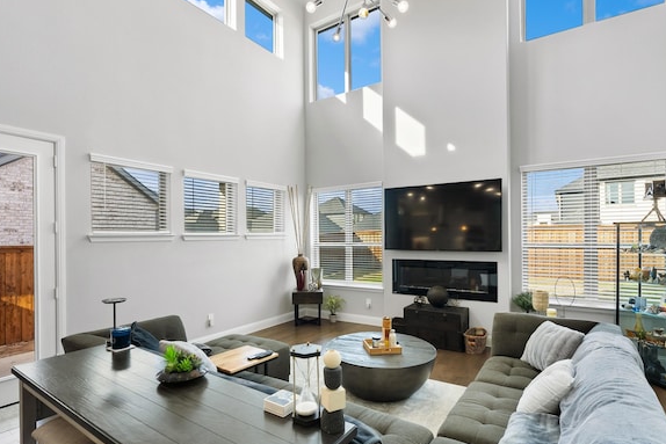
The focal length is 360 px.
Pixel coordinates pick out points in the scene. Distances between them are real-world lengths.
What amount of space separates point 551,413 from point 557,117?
3980 mm

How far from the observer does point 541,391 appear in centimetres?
195

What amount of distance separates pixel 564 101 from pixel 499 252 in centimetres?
210

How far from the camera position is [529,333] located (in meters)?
3.09

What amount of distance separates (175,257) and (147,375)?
2.99 meters

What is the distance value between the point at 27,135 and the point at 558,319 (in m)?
5.09

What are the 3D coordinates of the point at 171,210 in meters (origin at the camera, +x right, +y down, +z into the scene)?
(-2.05, -0.15, 4.53)

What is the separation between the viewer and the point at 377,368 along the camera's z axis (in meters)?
2.91

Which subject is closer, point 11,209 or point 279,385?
point 279,385

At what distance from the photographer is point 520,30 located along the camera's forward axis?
492 cm

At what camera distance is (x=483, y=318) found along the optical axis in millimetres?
4782

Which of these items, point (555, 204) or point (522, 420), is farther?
point (555, 204)

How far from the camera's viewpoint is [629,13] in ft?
14.0

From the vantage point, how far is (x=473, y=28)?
4917 mm

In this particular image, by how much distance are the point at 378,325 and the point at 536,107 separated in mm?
3903

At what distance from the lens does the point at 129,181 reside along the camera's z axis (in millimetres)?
4159

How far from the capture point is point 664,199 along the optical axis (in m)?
4.10

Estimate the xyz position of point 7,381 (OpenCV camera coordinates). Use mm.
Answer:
(-2904, 1430, 3189)

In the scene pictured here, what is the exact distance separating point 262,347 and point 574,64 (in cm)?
505

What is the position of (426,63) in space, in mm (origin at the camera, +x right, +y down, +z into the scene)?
(1377, -2339, 5280)

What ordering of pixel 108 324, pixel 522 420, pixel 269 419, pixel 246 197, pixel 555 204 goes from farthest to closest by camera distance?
pixel 246 197, pixel 555 204, pixel 108 324, pixel 522 420, pixel 269 419

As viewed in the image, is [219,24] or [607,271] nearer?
[607,271]

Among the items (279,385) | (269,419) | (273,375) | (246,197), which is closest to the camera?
(269,419)
